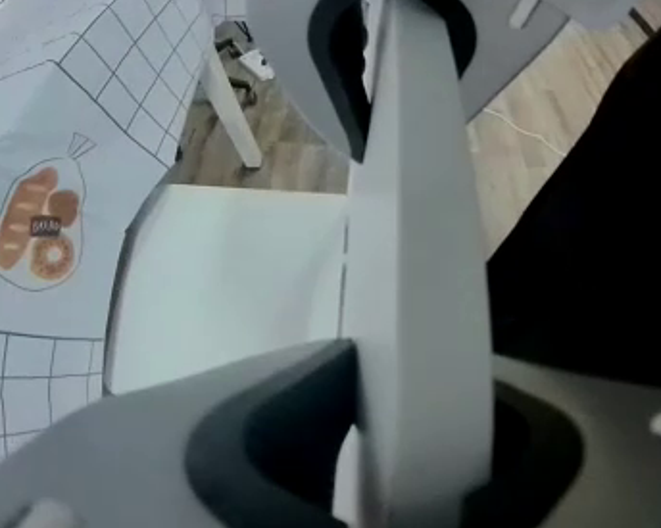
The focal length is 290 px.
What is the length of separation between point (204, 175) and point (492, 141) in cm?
113.0

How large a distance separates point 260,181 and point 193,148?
35.3 centimetres

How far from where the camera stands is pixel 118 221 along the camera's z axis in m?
0.401

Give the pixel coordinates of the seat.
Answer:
[229,283]

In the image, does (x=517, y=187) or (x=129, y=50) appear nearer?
(x=129, y=50)

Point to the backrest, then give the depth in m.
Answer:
(416, 264), 0.063 m

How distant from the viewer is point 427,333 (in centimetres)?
5.8

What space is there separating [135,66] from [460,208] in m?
0.500

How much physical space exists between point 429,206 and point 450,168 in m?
0.014

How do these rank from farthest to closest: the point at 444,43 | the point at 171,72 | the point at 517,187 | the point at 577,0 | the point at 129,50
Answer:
the point at 517,187, the point at 171,72, the point at 129,50, the point at 444,43, the point at 577,0

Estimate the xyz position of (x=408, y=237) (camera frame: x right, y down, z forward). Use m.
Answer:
(0.018, -0.006, 0.066)

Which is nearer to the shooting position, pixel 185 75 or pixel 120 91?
pixel 120 91

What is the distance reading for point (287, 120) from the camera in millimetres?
1055

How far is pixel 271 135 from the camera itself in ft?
3.425

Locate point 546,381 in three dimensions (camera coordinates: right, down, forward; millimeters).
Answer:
(54, 33, 63)

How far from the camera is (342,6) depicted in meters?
0.062

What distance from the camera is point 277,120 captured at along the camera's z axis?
1.059m

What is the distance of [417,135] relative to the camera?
0.073 meters

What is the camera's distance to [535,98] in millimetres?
973
